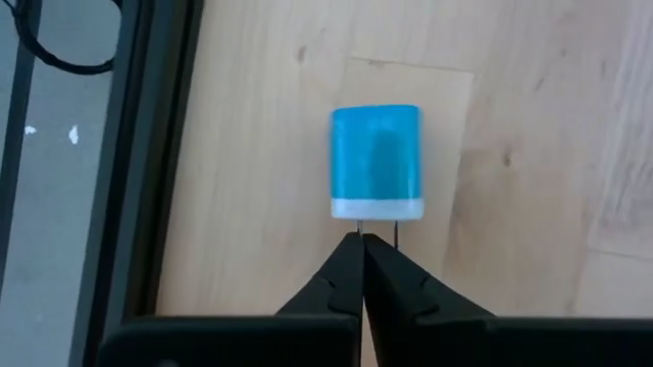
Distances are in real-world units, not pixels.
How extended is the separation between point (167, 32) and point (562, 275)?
168mm

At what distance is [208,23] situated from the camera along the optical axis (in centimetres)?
13.5

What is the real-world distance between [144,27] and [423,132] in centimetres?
11.0

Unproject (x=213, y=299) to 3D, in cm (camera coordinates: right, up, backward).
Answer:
(-4.7, -4.5, -13.4)

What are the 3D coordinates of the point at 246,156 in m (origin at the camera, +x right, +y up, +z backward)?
(-0.033, 0.012, -0.132)

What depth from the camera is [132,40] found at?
11.9 centimetres

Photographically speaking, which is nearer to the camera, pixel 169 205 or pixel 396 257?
pixel 396 257

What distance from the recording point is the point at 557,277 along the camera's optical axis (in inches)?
4.55

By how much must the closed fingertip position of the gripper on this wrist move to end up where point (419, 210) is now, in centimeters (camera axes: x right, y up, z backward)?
(1.7, 1.2, 1.2)

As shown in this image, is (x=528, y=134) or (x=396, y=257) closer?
(x=396, y=257)

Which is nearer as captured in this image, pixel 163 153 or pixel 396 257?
pixel 396 257

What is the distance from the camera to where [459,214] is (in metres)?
0.120

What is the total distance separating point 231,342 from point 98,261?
0.368 ft

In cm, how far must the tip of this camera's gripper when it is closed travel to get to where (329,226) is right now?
2.1

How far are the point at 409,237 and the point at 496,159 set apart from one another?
0.042 meters

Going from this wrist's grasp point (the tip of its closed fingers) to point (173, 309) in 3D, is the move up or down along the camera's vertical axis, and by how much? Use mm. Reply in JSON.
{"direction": "down", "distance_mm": 31}

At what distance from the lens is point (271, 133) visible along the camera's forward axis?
131 millimetres

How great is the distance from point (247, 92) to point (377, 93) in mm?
51

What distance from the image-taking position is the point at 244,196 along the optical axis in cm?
13.2

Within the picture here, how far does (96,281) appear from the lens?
121 mm

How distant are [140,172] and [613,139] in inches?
6.63

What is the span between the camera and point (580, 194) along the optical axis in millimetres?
115

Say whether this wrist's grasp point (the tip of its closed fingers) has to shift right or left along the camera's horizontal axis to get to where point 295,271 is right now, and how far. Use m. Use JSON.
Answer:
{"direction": "left", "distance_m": 0.023}

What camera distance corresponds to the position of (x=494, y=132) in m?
0.119

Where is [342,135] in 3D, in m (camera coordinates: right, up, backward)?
(0.004, 0.015, -0.098)
